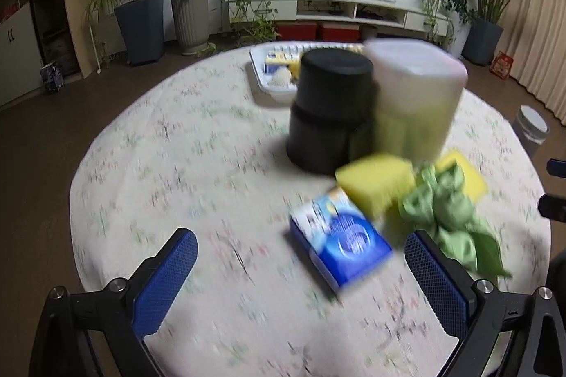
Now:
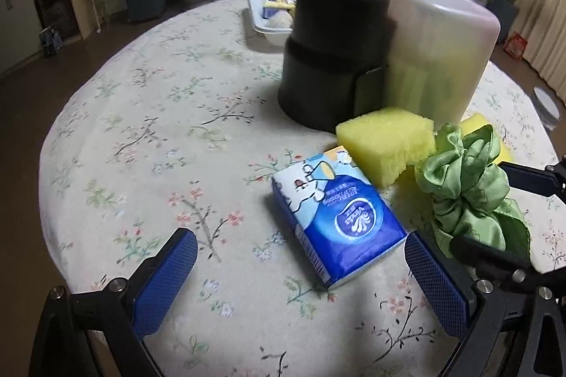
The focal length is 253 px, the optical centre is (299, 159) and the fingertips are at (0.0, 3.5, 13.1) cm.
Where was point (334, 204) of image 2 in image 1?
[338, 233]
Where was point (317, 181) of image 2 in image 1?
[324, 217]
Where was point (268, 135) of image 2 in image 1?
[281, 182]
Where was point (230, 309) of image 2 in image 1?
[264, 317]
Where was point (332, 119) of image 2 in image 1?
[332, 165]
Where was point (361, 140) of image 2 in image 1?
[355, 183]
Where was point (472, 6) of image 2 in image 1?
[444, 59]
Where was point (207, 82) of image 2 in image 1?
[224, 137]
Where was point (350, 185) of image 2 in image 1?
[349, 218]
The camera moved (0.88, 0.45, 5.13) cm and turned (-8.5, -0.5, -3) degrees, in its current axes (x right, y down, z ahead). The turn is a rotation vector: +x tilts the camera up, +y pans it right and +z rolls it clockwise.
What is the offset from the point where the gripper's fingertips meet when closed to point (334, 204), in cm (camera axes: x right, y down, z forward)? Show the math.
Match in image 1: (338, 233)
Lens distortion: small
With the camera's turn undone = (338, 233) rotated by (8.5, 0.5, 3) degrees = (336, 196)
Disparity in y = 196 - 204 = -8 px, too small to triangulate
Depth ≈ 13.7 cm
Right of the camera = (x - centre x) × depth / focal length = (334 - 299) × 13.7 / 253 = 1.9 cm
Down from the camera = (y - centre y) × depth / focal length = (204 - 159) × 13.7 / 253 = 2.4 cm
Offset = (right, down, depth) - fingertips = (1.9, 2.4, 13.7) - (0.0, 3.5, 13.1) = (1.9, -1.1, 0.6) cm
Between the fingers? maybe
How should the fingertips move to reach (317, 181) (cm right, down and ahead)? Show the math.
Match in image 1: (324, 217)
Lens distortion: small
With the camera's turn undone = (324, 217) rotated by (8.5, 0.5, 3) degrees = (324, 180)
Disparity in x = 324 - 317 = 7 px, too small to triangulate
Depth ≈ 14.5 cm
Right of the camera = (x - centre x) × depth / focal length = (317 - 299) × 14.5 / 253 = 1.0 cm
Down from the camera = (y - centre y) × depth / focal length = (181 - 159) × 14.5 / 253 = 1.3 cm
Offset = (right, down, depth) - fingertips = (1.0, 1.3, 14.5) - (0.0, 3.5, 13.1) = (1.0, -2.2, 1.4) cm
Between the fingers? no
